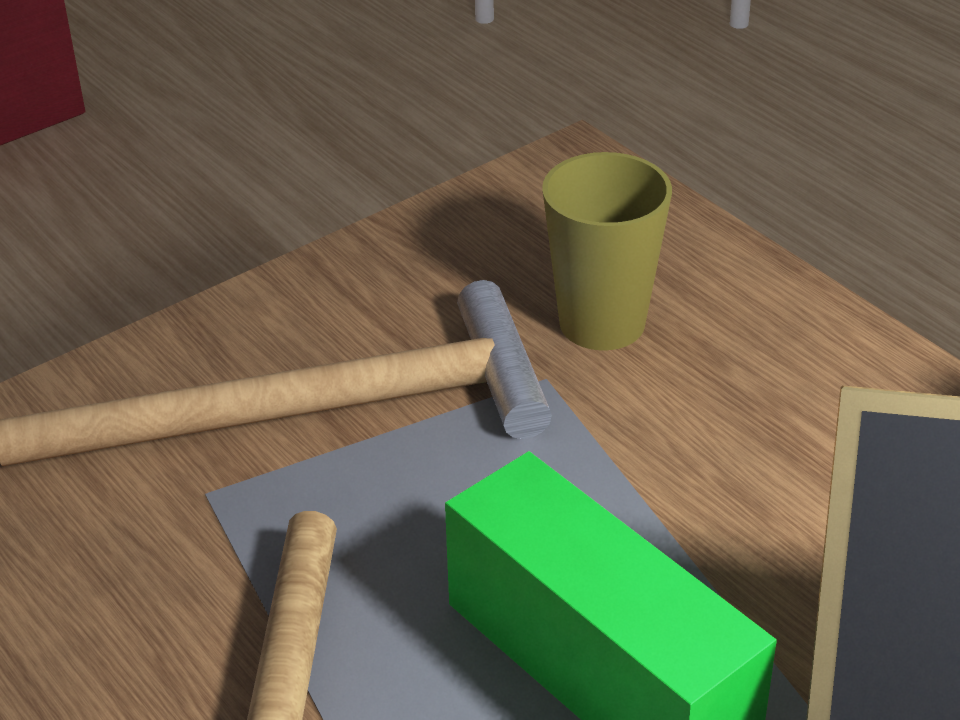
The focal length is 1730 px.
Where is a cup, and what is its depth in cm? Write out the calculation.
Position in the image: (602, 253)
Endpoints: (576, 344), (614, 152)
Span in pixels = √((614 - 576)² + (344 - 152)²) = 196 px
Physical span ≈ 11.2 cm
Distance = focal length · physical span / span in pixels = 1730 · 11.2 / 196 = 98.9 cm
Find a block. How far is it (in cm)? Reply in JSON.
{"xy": [597, 605], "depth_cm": 75.4}
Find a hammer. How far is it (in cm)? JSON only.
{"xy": [304, 391], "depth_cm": 94.3}
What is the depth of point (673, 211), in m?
1.104
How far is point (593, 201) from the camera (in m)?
0.997
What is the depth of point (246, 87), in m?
2.461
